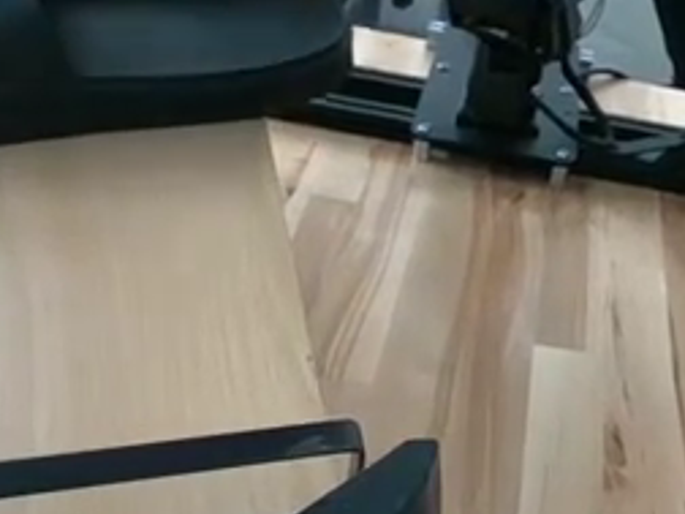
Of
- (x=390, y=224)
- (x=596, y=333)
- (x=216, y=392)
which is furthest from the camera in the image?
(x=390, y=224)

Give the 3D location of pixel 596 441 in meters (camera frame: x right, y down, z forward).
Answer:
(0.141, 0.103, 0.471)

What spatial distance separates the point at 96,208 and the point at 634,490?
29.2 cm

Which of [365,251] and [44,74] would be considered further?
[365,251]

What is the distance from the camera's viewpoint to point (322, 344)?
528 mm

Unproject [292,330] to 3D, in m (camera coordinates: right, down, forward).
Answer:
(-0.016, 0.026, 0.322)

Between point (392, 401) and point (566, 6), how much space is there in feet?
1.03

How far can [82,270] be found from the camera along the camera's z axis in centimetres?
34.3

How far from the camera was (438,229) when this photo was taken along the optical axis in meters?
0.62

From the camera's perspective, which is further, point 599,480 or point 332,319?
point 332,319

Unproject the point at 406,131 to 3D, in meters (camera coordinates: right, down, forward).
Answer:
(0.052, -0.097, 0.705)

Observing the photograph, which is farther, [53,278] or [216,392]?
[53,278]

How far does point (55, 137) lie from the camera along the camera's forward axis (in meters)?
0.40

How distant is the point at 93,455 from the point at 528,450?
0.26m

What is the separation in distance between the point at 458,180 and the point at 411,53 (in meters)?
0.19

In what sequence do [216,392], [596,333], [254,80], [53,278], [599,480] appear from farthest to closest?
[596,333], [599,480], [254,80], [53,278], [216,392]

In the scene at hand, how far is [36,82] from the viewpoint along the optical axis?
376 mm

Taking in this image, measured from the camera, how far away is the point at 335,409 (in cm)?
48.9

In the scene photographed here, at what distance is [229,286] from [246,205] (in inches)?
1.95

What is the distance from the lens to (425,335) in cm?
53.6

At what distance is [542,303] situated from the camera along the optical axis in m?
0.56

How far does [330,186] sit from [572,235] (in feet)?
0.58

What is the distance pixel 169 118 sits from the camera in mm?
404
